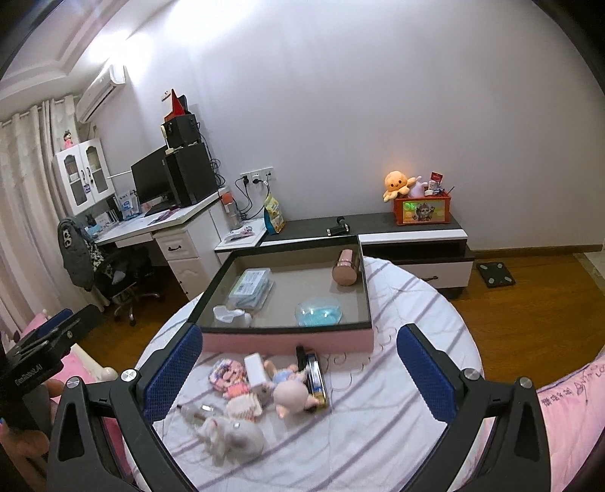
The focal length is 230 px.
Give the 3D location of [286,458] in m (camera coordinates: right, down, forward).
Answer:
(-0.012, 0.213, 0.182)

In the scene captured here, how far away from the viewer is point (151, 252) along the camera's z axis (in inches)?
83.10

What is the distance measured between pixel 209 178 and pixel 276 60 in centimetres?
89.4

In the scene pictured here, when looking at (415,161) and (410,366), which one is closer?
(410,366)

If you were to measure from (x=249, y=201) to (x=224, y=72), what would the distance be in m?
0.946

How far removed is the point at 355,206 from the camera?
1.434 m

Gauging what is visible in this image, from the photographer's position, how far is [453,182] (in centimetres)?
116.8

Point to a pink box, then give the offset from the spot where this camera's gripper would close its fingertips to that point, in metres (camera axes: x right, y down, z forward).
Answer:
[287,341], offset (-0.014, 0.072, 0.166)

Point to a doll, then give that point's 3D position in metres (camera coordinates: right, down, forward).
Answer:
(290,394), at (-0.007, 0.144, 0.220)

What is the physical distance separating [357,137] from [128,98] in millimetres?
1982

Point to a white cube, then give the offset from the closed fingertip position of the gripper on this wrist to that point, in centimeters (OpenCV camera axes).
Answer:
(254, 368), offset (-5.5, 9.9, 13.6)

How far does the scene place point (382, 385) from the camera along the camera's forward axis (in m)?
0.237

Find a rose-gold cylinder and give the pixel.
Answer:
(345, 267)

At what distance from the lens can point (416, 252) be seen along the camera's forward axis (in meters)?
1.123

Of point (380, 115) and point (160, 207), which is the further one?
point (160, 207)

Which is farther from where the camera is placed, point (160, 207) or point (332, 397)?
point (160, 207)

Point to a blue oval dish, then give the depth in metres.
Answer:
(318,311), 0.359 metres

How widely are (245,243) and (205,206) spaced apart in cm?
35.0

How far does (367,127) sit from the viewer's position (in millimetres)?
1152

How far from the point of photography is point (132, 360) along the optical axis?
1238 millimetres

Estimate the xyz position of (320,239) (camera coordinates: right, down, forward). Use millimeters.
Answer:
(46, -40, 470)

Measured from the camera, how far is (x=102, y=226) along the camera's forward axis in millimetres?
1801

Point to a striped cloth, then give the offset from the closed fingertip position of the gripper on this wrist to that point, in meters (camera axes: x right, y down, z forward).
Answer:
(397,397), offset (0.113, 0.122, 0.088)
